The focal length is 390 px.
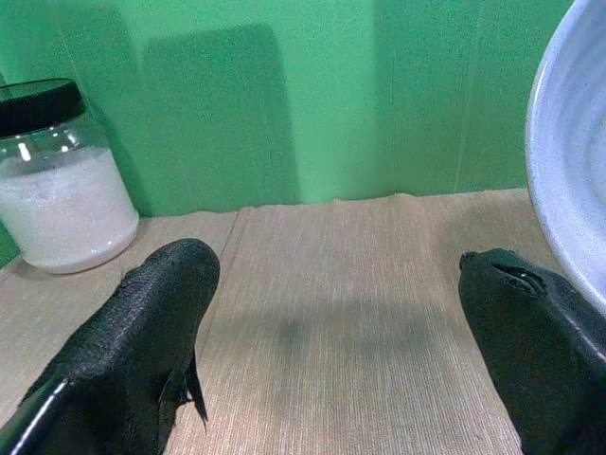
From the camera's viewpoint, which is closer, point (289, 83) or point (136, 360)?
point (136, 360)

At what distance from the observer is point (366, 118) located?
371 millimetres

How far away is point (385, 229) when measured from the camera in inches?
14.30

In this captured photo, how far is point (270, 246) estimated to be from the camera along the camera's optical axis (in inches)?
14.36

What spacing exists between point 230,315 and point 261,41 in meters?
0.235

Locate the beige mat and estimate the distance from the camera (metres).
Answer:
(332, 313), 0.285 metres

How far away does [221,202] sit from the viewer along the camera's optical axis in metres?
0.426

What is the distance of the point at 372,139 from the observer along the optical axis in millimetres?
381

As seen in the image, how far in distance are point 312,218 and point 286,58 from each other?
15.4cm

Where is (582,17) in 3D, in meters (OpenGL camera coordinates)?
(0.099, 0.075, -0.138)

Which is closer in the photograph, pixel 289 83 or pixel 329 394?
pixel 329 394

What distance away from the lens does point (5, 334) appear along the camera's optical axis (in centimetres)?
30.6

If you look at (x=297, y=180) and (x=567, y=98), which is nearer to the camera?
(x=567, y=98)

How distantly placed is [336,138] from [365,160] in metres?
0.037

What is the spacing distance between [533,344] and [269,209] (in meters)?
0.359

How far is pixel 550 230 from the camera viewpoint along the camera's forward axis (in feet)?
0.453

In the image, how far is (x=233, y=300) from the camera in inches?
12.17

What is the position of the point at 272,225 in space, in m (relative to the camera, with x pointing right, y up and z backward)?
(-0.035, 0.001, -0.395)
